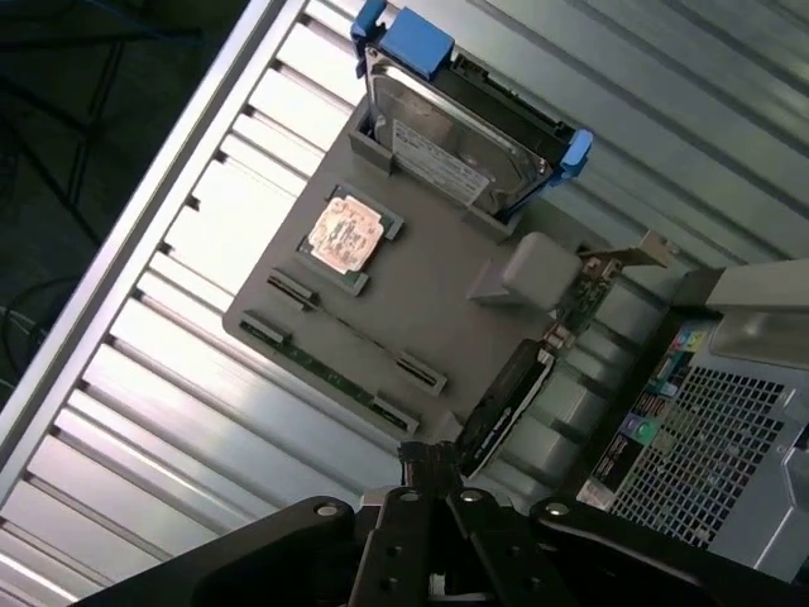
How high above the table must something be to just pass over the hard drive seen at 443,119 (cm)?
It reaches 16.2 cm.
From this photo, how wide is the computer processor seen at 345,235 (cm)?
Something like 4.6 cm.
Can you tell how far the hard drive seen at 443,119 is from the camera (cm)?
Depth: 22.9 cm.
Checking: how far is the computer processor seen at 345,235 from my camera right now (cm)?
Depth: 34.7 cm.
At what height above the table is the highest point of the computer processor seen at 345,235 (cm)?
It reaches 2.4 cm.
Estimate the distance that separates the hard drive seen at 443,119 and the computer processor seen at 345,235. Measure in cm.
They're about 13.7 cm apart.
